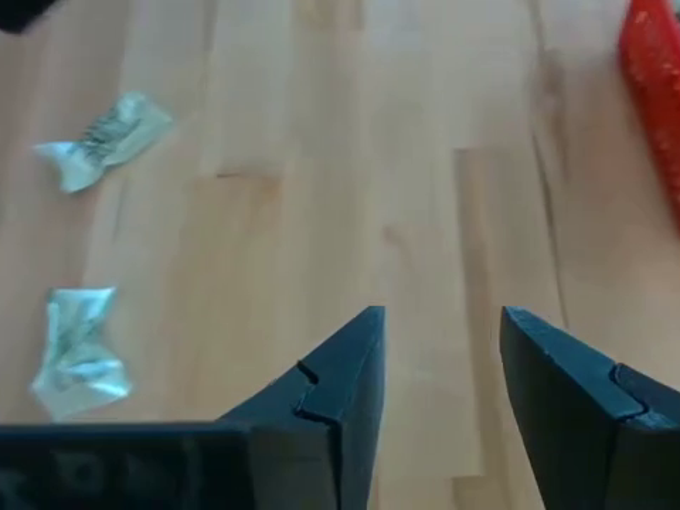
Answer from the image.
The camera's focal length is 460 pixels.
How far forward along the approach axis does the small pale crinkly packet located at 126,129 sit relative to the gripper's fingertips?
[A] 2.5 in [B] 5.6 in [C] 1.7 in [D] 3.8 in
B
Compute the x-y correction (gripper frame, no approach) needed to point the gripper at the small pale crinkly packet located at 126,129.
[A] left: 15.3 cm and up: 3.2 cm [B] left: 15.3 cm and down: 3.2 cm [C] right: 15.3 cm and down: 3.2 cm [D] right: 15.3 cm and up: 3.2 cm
A
